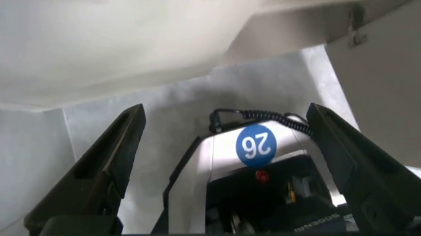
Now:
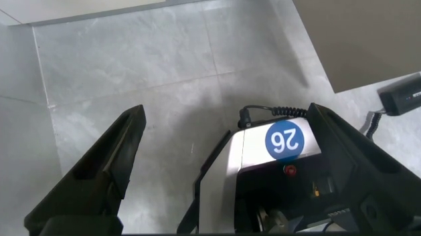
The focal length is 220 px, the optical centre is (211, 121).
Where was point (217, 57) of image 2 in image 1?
hidden
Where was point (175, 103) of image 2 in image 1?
hidden
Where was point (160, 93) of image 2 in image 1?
hidden
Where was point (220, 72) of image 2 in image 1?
hidden
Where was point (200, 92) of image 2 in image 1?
hidden
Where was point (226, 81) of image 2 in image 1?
hidden
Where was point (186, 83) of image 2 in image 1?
hidden
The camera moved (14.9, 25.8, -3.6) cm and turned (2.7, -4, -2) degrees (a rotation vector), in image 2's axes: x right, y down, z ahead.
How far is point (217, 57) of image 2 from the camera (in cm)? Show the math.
Match in image 1: hidden, so can't triangulate
Depth: about 77.2 cm
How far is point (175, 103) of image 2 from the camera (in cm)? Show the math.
Match in image 1: hidden, so can't triangulate
Depth: about 74.9 cm
